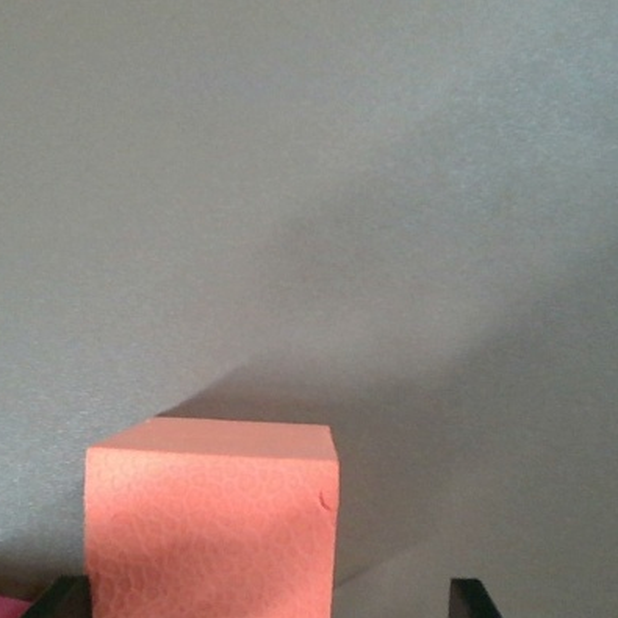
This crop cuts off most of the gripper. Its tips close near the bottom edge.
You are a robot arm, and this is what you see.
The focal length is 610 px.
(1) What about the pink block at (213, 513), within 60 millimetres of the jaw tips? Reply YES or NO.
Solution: YES
